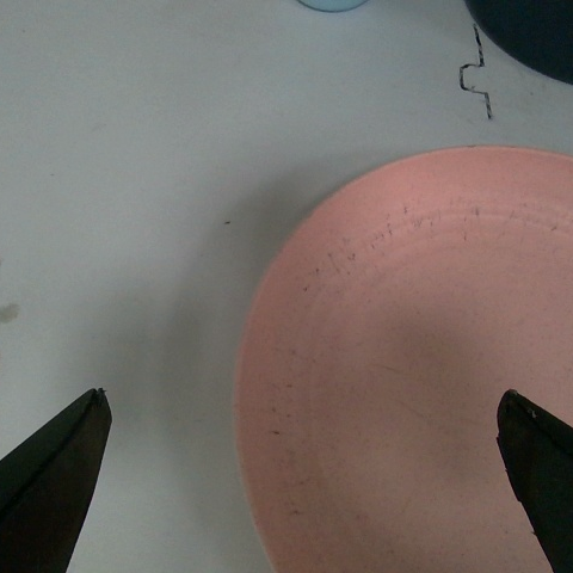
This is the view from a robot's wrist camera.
What distance separates the pink plate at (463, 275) from the camera? Report lengths in centimetres. Number only. 22.0
does the tool need to go right to center on the pink plate
True or false? True
